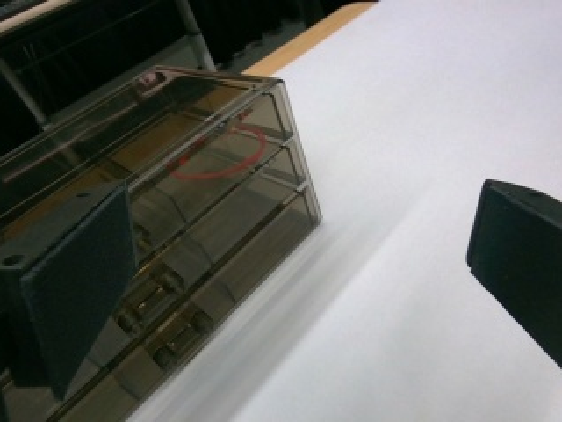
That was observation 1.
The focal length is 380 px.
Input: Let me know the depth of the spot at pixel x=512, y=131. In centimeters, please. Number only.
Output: 28.3
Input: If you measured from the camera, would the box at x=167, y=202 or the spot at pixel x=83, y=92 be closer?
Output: box at x=167, y=202
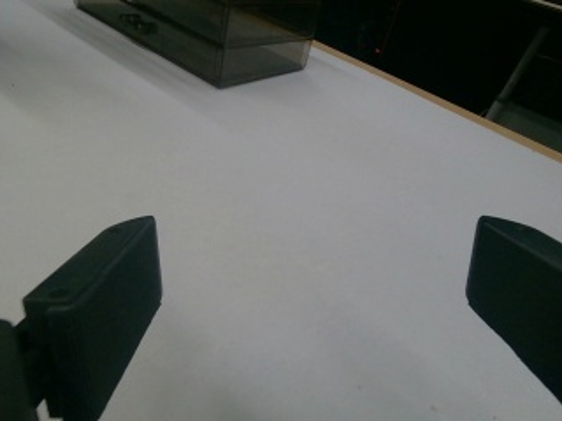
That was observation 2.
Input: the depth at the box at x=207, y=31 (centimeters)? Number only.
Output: 31.8
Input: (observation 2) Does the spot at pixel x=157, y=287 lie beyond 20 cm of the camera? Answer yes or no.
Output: No.
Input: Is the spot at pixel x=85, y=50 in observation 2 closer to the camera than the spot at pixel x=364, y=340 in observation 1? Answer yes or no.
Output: No.
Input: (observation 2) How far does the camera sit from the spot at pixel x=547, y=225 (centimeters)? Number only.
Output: 28.0
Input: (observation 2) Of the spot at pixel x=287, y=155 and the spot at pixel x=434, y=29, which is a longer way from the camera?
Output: spot at pixel x=434, y=29
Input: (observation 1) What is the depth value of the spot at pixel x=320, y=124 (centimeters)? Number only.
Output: 36.3
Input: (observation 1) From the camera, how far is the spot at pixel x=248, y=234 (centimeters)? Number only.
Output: 21.7
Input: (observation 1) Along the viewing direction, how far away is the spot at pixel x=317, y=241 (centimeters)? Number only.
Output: 25.4
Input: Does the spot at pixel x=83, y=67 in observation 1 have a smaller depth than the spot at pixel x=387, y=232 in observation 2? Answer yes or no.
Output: No.
